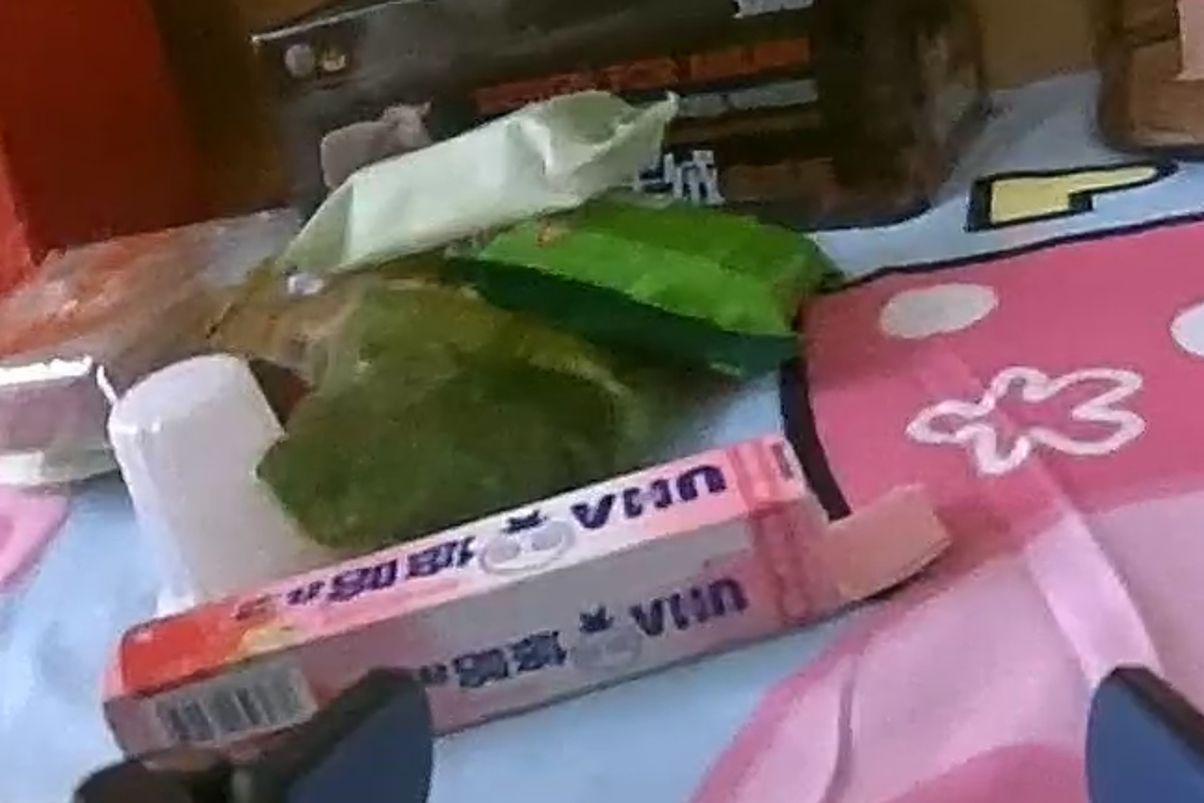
A curtain is lowered over the photo from its top edge. Which of the bright green packet located at (679, 283) or the pale green pouch gets covered first?

the pale green pouch

After rotating the image 180 degrees, would the pale green pouch be shown higher than the bright green packet located at (679, 283)?

no

